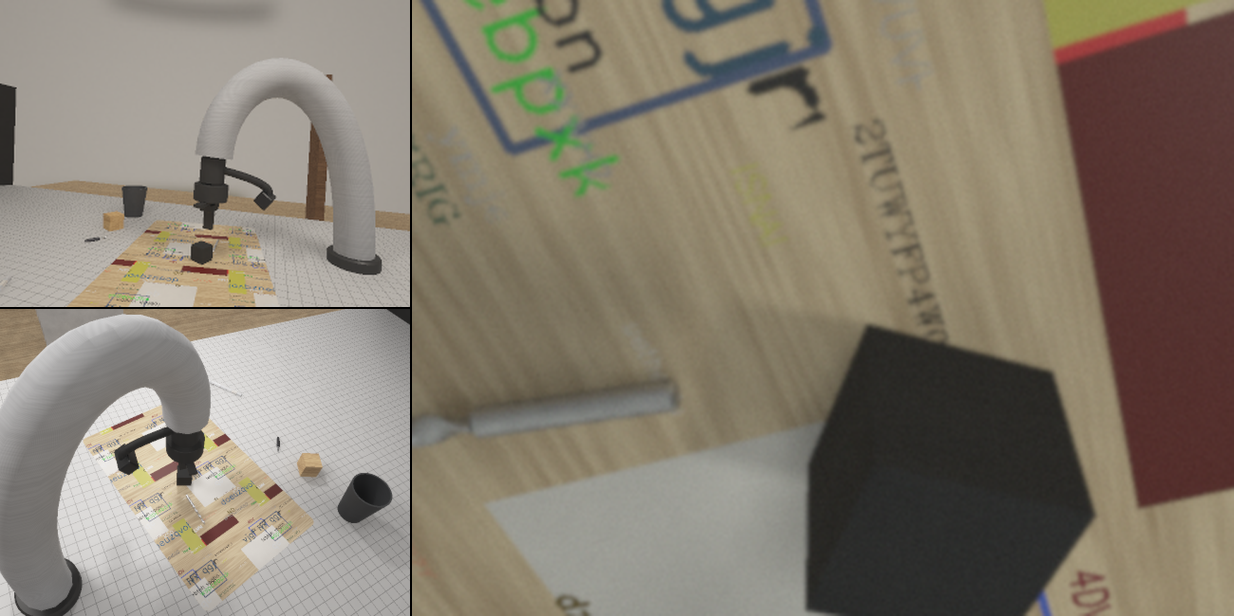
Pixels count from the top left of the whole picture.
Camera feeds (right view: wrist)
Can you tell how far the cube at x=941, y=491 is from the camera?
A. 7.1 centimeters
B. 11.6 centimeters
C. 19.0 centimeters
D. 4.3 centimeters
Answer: B. 11.6 centimeters
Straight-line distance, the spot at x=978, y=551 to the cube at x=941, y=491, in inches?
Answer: 0.5 inches
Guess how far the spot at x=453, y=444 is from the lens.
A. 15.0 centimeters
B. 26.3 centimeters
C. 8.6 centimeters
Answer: A. 15.0 centimeters
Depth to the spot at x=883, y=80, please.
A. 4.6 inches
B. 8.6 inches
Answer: A. 4.6 inches
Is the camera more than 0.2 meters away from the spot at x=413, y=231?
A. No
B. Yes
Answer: A. No
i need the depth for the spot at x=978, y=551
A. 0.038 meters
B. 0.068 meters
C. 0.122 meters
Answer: C. 0.122 meters
